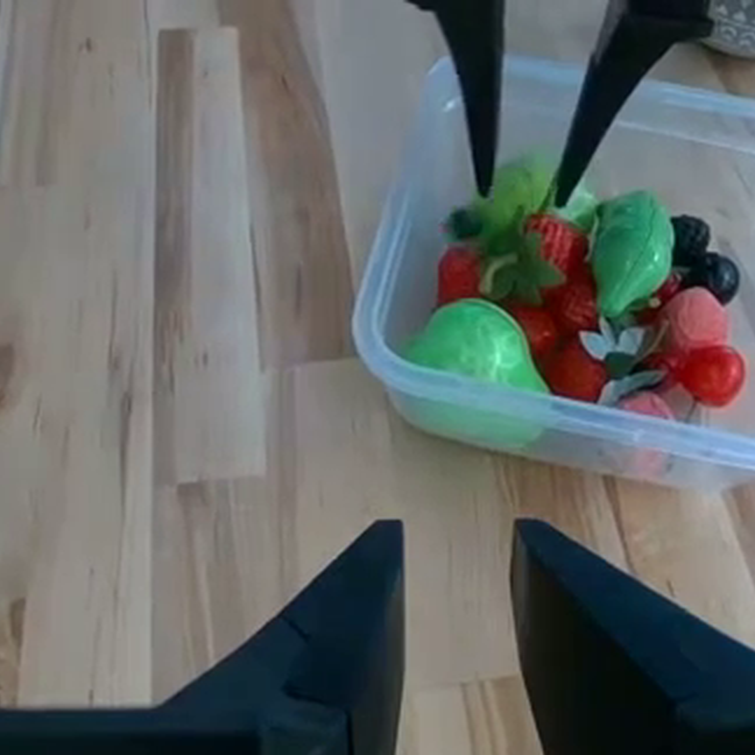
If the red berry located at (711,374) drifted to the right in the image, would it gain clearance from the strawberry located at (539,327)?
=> yes
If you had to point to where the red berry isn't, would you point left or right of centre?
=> left
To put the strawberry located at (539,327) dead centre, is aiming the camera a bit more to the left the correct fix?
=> no
